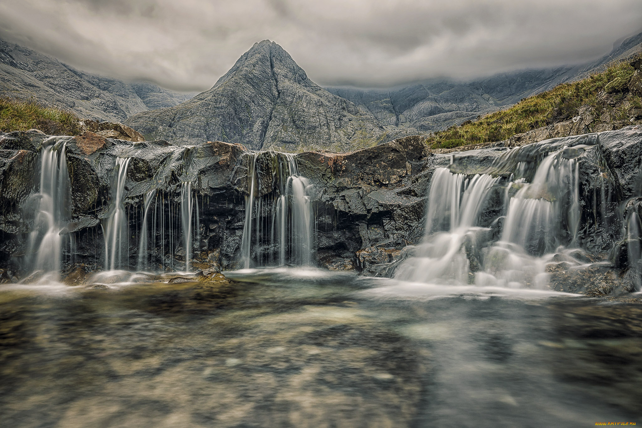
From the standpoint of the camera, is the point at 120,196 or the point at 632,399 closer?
the point at 632,399

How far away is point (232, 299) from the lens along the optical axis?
823cm

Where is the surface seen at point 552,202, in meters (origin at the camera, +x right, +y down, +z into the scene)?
(7.20, -0.37, 9.52)

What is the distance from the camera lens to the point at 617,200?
27.6ft

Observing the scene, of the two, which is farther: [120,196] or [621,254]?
[120,196]

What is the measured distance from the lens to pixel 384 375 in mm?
4098

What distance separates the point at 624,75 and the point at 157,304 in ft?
69.9

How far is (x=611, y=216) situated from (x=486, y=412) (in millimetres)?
8301

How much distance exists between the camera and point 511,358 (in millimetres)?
4672

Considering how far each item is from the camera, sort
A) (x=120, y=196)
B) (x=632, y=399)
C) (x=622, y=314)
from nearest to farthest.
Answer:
(x=632, y=399)
(x=622, y=314)
(x=120, y=196)

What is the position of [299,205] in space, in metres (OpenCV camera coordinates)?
(-0.93, -0.36, 13.11)

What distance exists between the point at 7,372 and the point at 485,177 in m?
13.0

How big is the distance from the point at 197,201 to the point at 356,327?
349 inches

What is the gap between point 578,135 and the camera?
9.98 metres

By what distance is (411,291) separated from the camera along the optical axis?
29.2ft

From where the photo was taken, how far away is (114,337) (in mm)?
5516

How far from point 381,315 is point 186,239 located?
28.9ft

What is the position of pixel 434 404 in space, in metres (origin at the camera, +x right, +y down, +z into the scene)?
(1.29, 2.16, 3.49)

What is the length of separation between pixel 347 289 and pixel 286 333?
392 centimetres

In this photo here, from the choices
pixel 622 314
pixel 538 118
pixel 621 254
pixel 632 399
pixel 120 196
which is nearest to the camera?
pixel 632 399

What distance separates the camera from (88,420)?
315cm

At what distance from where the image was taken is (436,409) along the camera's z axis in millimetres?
3404
